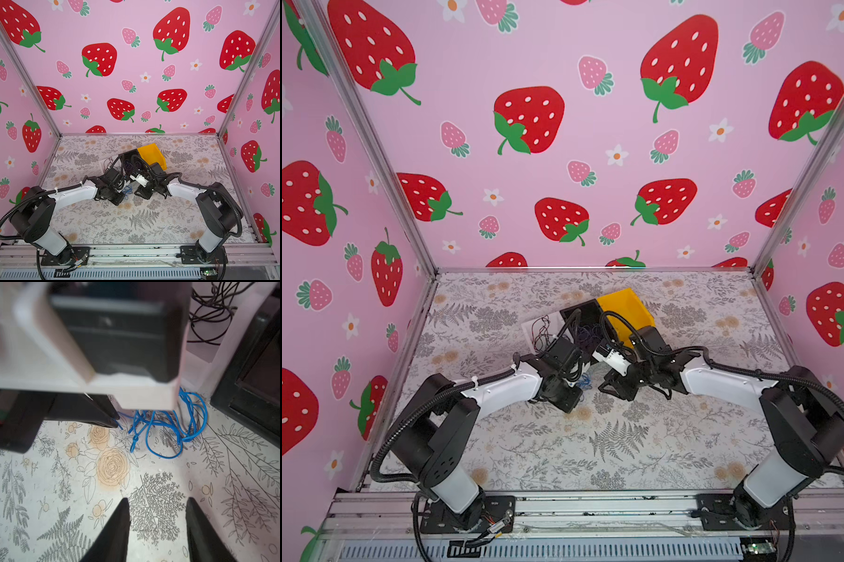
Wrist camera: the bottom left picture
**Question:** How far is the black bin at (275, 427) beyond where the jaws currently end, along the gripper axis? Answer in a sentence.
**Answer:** Looking down the gripper's axis, the fingertips are behind the black bin at (275, 427) by 1.4 in.

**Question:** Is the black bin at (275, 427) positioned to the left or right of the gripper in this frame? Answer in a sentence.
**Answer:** In the photo, the black bin at (275, 427) is found to the right of the gripper.

